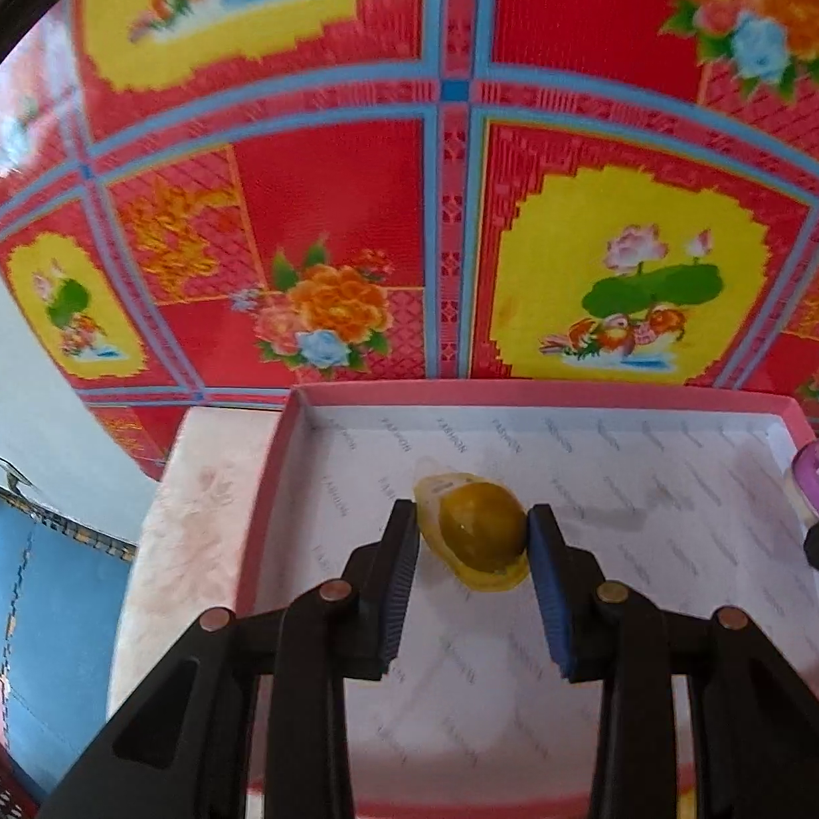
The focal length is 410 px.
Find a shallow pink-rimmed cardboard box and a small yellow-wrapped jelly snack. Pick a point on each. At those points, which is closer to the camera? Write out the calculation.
Shallow pink-rimmed cardboard box: at (668, 481), depth ≈ 18.8 cm
Small yellow-wrapped jelly snack: at (472, 523), depth ≈ 11.1 cm
Compare the depths: 11.1 < 18.8
Answer: small yellow-wrapped jelly snack
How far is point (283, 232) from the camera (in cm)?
12.4
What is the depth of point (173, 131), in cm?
8.5
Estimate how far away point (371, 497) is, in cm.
17.6
